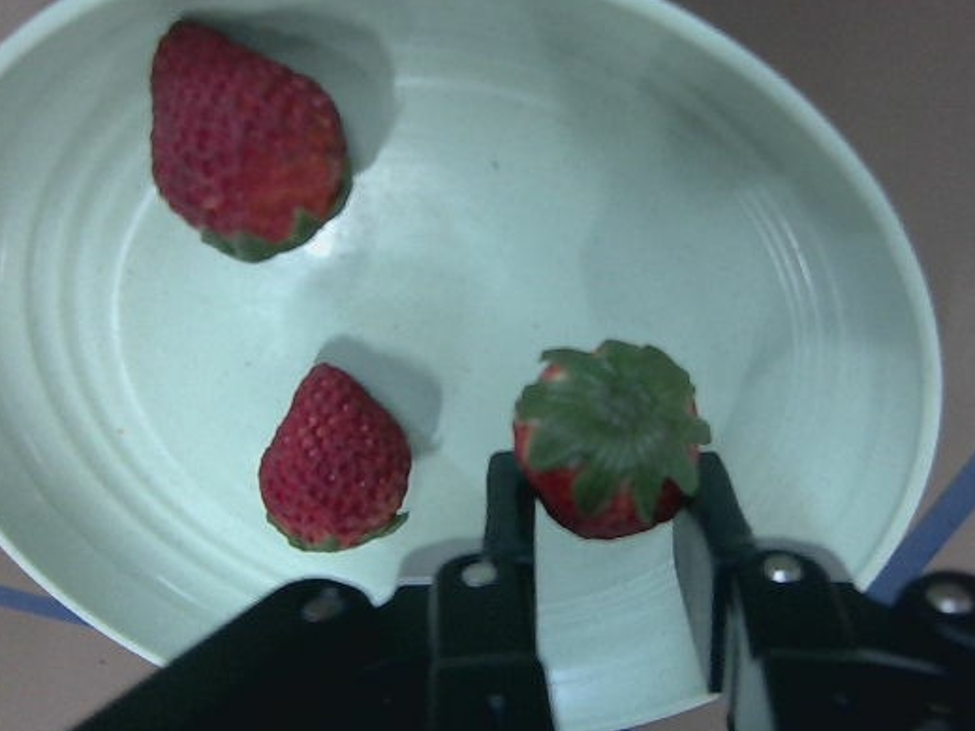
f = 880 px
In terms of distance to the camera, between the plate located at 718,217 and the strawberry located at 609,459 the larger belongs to the plate.
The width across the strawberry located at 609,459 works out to 3 cm.
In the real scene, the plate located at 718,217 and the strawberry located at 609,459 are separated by 5 cm, point to point.
